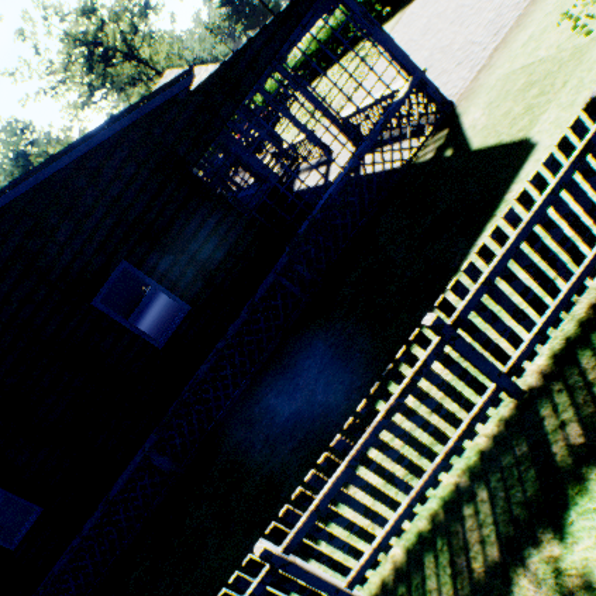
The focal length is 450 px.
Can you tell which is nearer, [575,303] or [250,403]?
[575,303]

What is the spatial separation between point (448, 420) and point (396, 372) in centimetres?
78

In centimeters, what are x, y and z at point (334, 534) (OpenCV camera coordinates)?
(32, 220, 417)

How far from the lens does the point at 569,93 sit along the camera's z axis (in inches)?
280

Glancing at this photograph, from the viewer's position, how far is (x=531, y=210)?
170 inches

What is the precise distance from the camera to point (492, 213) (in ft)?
22.0

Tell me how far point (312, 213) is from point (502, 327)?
18.3ft

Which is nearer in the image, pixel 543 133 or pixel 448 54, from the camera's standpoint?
pixel 543 133

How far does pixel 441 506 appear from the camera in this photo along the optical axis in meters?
4.41

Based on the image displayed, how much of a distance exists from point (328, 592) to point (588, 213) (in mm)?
4232

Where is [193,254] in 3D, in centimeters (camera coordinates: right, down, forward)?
(-206, -84, 859)

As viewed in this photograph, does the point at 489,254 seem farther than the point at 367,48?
No

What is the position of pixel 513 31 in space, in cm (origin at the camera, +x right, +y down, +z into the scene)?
(429, -540, 1007)

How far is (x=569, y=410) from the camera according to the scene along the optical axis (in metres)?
4.13

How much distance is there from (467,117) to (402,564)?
8.03 meters

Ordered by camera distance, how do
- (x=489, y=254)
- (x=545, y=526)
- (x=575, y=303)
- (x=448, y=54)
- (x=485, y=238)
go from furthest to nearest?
(x=448, y=54) → (x=485, y=238) → (x=575, y=303) → (x=489, y=254) → (x=545, y=526)

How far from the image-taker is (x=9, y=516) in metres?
11.3

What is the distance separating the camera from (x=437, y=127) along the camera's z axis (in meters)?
10.1

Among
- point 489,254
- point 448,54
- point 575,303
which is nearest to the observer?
point 489,254

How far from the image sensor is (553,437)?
4.08 meters

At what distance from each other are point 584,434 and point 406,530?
1.80 meters

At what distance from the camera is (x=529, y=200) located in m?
4.31

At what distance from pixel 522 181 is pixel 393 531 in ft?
16.2
